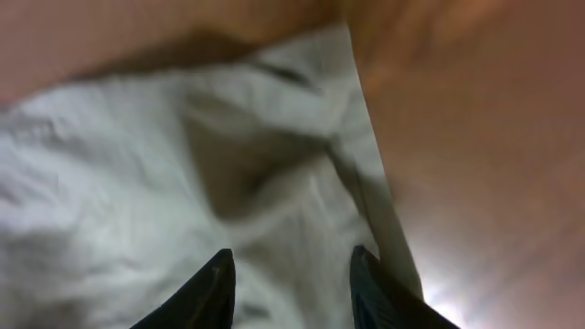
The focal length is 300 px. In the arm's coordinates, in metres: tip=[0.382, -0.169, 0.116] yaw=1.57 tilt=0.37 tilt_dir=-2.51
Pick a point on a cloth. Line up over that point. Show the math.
Cloth: at (169, 165)
Spot straight below the gripper: (328, 188)
Error right in the picture ≈ -0.132 m
Error up in the picture ≈ 0.012 m
Picture right, in the arm's axes = (cos(yaw), sin(yaw)) = (cos(1.57), sin(1.57)) = (0.001, 1.000)
Picture up, in the arm's axes = (-sin(yaw), cos(yaw)) = (-1.000, 0.001)
Move = error right × picture right + error up × picture up = -0.132 × (0.001, 1.000) + 0.012 × (-1.000, 0.001) = (-0.012, -0.132) m
New position = tip + move = (0.382, -0.169) + (-0.012, -0.132) = (0.370, -0.301) m
Length of the move = √((-0.012)² + (-0.132)²) = 0.133 m
Lined up before the move (within 0.02 m)? 0.133 ≥ 0.02, so no
